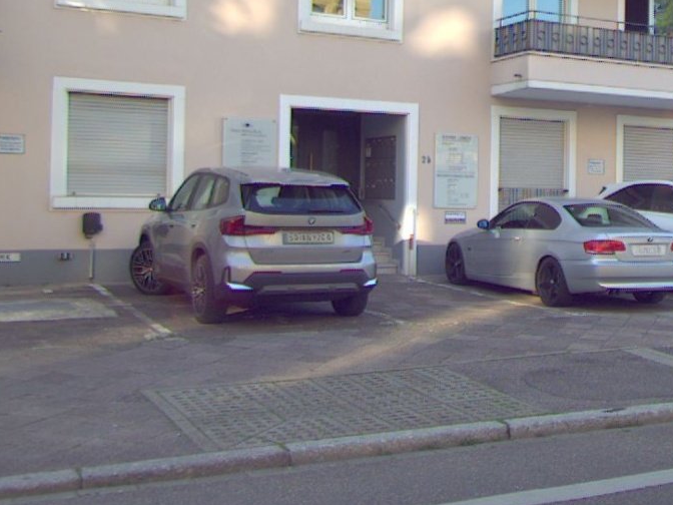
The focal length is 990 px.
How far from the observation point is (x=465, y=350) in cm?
904

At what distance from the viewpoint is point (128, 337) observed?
970 cm

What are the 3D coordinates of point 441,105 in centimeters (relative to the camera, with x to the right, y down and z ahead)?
(176, -234, 1623)

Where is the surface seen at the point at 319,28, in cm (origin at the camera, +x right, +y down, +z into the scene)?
(-22, -334, 1535)

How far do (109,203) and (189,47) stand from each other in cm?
243

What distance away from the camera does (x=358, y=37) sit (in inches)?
614

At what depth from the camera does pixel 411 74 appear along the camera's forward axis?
15968mm

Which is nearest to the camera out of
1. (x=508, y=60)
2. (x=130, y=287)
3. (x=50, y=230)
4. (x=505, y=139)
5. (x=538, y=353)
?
(x=538, y=353)

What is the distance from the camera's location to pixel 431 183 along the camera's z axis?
16.2m

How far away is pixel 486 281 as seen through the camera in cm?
1473

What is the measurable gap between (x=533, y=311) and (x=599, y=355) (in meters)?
2.29

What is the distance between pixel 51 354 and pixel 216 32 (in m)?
7.12

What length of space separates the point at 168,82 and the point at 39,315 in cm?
496

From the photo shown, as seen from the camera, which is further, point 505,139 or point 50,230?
point 505,139

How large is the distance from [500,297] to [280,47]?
17.1 ft

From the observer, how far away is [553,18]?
51.0 ft

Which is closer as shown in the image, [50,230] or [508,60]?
[50,230]

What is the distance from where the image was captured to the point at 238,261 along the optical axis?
33.3 ft

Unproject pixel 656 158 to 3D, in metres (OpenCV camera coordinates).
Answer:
(6.09, -1.69, 18.03)

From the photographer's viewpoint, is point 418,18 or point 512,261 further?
point 418,18

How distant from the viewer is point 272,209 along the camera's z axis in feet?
33.4

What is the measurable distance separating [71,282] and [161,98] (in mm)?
2781

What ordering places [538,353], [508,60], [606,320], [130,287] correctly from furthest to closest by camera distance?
[508,60] > [130,287] > [606,320] > [538,353]
